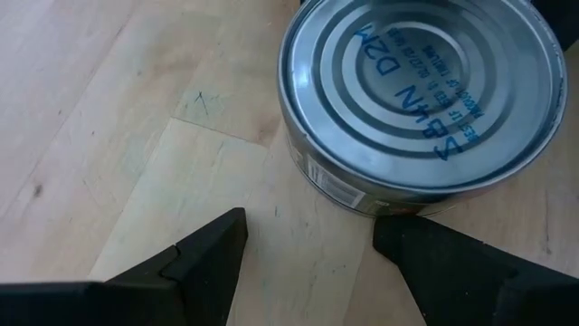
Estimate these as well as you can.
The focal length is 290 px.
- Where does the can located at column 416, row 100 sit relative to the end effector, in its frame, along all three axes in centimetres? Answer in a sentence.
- It needs 2.2 cm right, 4.6 cm up and 1.9 cm back.
